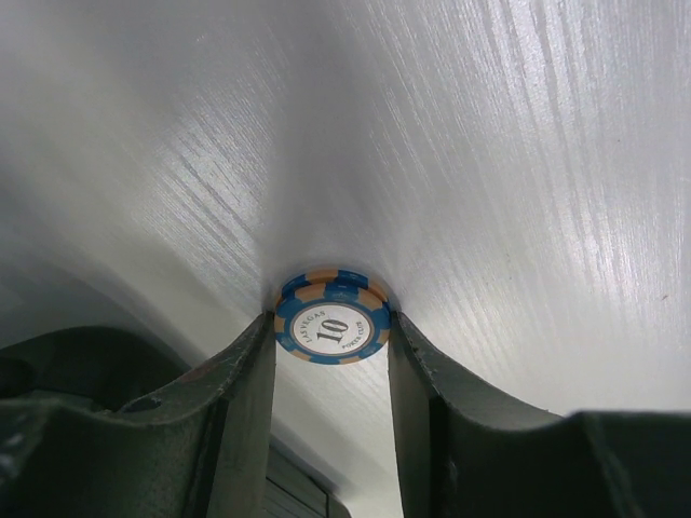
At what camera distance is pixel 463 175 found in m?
0.108

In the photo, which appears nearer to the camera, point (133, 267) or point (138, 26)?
point (138, 26)

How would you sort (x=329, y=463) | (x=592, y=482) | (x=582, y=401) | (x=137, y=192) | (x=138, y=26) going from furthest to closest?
(x=329, y=463), (x=582, y=401), (x=137, y=192), (x=138, y=26), (x=592, y=482)

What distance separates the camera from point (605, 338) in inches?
6.08

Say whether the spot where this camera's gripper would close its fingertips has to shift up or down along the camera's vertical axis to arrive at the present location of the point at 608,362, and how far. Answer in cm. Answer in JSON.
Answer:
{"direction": "down", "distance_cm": 1.9}

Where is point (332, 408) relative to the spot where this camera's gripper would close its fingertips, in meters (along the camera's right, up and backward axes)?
(-0.002, -0.044, -0.036)

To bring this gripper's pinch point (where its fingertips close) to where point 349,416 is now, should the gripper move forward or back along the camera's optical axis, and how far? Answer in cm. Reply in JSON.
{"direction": "forward", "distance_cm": 4.1}

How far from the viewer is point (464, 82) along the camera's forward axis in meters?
0.093

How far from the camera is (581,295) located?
13.9 centimetres

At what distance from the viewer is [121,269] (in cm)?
13.0

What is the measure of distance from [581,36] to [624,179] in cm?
4.2

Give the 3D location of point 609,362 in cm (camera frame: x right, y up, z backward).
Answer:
(10.4, -3.9, -16.4)

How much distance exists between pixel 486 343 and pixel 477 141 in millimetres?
82

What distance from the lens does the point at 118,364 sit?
13.5 centimetres

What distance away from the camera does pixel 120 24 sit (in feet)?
0.277

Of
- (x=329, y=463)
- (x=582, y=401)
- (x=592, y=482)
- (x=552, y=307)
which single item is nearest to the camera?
(x=592, y=482)

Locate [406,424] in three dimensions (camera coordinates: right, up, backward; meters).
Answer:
(0.006, -0.015, -0.040)

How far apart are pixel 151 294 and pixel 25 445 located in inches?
4.41

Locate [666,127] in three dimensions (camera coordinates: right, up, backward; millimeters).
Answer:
(77, 32, -100)

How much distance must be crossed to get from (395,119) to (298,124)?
0.023 metres

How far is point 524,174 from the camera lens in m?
0.108

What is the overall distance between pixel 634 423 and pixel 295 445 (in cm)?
4.9

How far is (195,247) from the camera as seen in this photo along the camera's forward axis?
4.87 inches

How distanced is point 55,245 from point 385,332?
0.341 ft

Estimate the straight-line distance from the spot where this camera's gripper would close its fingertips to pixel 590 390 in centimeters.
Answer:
11.7
